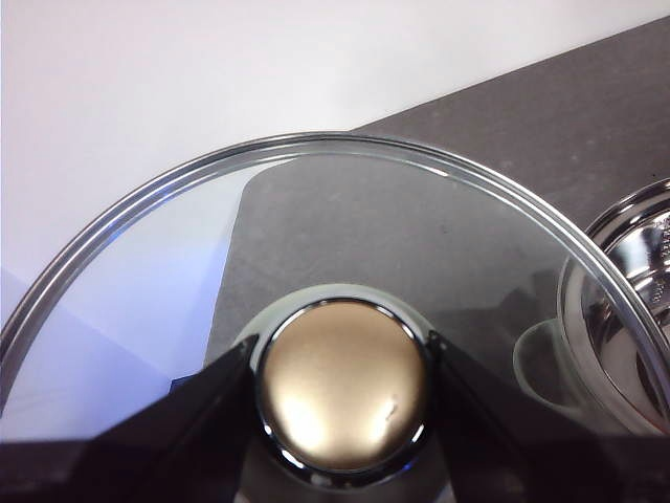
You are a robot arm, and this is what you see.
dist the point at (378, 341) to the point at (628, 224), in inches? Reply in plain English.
Straight-line distance, the point at (378, 341) to the point at (628, 224): 13.3 inches.
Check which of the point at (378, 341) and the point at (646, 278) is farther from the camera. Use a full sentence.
Depth comparison of the point at (378, 341) and the point at (646, 278): the farther is the point at (646, 278).
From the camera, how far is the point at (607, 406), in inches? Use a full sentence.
The image puts the point at (607, 406) at a depth of 11.9 inches.
